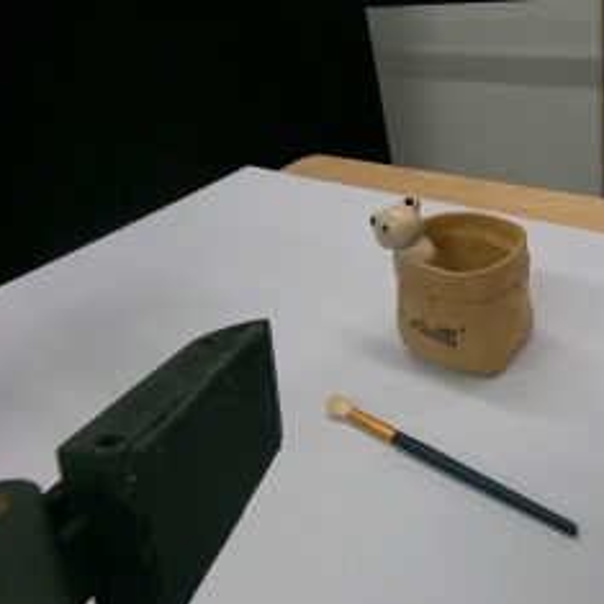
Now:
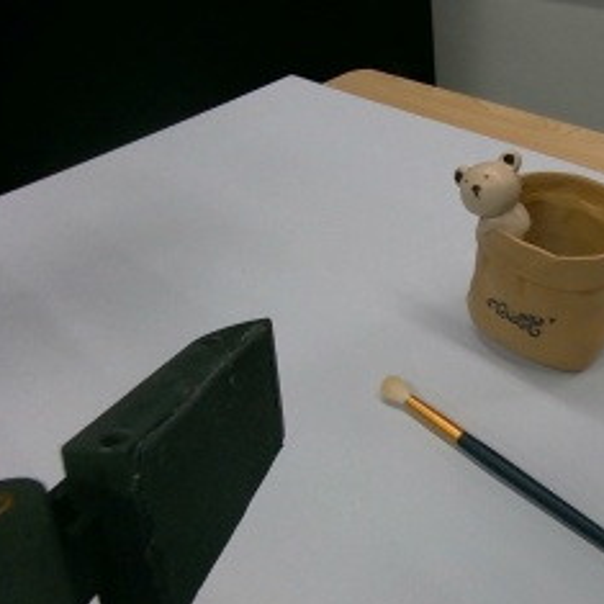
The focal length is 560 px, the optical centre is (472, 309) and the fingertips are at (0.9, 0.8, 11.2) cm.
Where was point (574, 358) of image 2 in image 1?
[487, 362]
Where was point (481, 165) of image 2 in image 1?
[389, 209]
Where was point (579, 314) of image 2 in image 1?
[482, 321]
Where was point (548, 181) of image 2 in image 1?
[451, 219]
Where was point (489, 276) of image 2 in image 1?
[408, 300]
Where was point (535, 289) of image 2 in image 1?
[444, 304]
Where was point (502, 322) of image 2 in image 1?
[425, 339]
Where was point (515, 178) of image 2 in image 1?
[416, 216]
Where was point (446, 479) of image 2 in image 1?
[384, 472]
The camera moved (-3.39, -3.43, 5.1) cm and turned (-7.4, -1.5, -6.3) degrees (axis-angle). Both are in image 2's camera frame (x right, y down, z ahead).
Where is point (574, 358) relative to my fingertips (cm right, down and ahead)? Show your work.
Match in image 1: (487, 362)
Lens distortion: small
Corrected for the turn = (487, 362) rotated by (7.4, 1.5, 6.3) degrees = (500, 292)
Disparity in x = 500 − 574 = -74 px
Pixels from centre = 500 − 472 = 28 px
Depth = (focal length × move right − pixels from centre × move ahead) / disparity = (560 × (-3.39) − 28 × 5.1) / (-74) = (-1898.4 − 142.8) / (-74) = -2041.2 / (-74) = 27.6 cm
Right of the camera = (x − centre x) × depth / focal length = (574 − 472) × 27.6 / 560 = 5.0 cm
Down from the camera = (y − centre y) × depth / focal length = (358 − 309) × 27.6 / 560 = 2.4 cm
From the fingertips = (right, down, depth) − fingertips = (5.0, 2.4, 27.6) − (0.9, 0.8, 11.2) = (4.1, 1.6, 16.4) cm
If I closed now, would that point be between the fingertips? no
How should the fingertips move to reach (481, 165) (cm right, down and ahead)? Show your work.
Match in image 1: (389, 209)
Lens distortion: small
Corrected for the turn = (389, 209) rotated by (7.4, 1.5, 6.3) degrees = (417, 125)
Disparity in x = 417 − 481 = -64 px
Pixels from centre = 417 − 472 = -55 px
Depth = (focal length × move right − pixels from centre × move ahead) / disparity = (560 × (-3.39) − (-55) × 5.1) / (-64) = (-1898.4 − (-280.5)) / (-64) = -1617.9 / (-64) = 25.3 cm
Right of the camera = (x − centre x) × depth / focal length = (481 − 472) × 25.3 / 560 = 0.4 cm
Down from the camera = (y − centre y) × depth / focal length = (165 − 309) × 25.3 / 560 = -6.5 cm
From the fingertips = (right, down, depth) − fingertips = (0.4, -6.5, 25.3) − (0.9, 0.8, 11.2) = (-0.5, -7.3, 14.1) cm
If I closed now, would that point be between the fingertips? no
